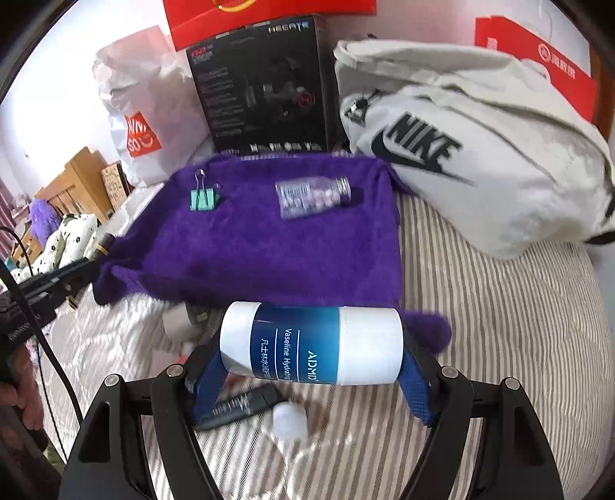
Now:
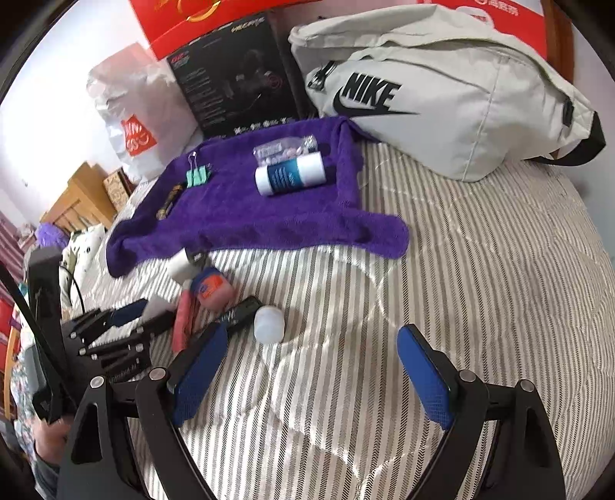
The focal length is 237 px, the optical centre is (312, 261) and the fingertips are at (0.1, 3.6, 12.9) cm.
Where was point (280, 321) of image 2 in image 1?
[302, 422]
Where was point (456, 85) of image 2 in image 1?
[524, 164]
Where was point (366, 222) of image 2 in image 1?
[413, 324]
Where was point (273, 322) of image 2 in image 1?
[294, 423]
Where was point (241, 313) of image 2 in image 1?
[256, 403]
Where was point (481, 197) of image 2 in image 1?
[513, 280]
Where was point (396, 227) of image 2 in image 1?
[442, 331]
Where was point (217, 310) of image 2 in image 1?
[225, 386]
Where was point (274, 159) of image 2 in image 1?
[298, 199]
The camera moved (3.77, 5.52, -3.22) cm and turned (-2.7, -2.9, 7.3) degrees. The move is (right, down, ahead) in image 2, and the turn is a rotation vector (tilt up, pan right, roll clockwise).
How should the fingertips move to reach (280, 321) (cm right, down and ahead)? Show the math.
In image 1: (302, 422)
Lens distortion: too large to triangulate
Depth by eye ~ 16.5 cm
Right of the camera = (x - centre x) * depth / focal length = (280 - 312) * 16.5 / 237 = -2.2 cm
Down from the camera = (y - centre y) * depth / focal length = (321 - 261) * 16.5 / 237 = 4.2 cm
From the fingertips = (right, down, depth) - fingertips = (-2.2, 4.2, 16.5) - (0.1, 3.6, 12.9) = (-2.3, 0.6, 3.6) cm
Between the fingers? no
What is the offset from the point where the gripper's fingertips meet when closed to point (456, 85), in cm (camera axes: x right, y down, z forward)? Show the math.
In image 1: (524, 164)
Lens distortion: too large to triangulate
Depth by eye ~ 14.2 cm
Right of the camera ~ 13.3 cm
Down from the camera ~ -16.3 cm
From the fingertips = (right, down, depth) - fingertips = (13.3, -16.3, 14.2) - (0.1, 3.6, 12.9) = (13.2, -19.9, 1.3) cm
Between the fingers? no
